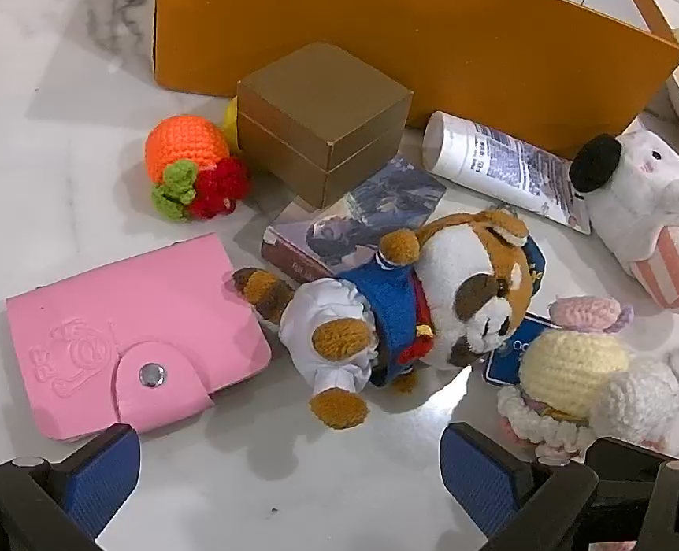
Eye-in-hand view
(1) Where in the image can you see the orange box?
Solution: x=396, y=27
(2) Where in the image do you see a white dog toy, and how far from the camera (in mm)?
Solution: x=656, y=216, 319 millimetres
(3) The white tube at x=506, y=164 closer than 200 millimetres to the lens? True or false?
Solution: false
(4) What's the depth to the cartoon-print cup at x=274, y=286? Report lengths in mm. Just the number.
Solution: no cartoon-print cup in this image
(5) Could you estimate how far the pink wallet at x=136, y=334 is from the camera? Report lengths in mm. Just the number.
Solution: 229
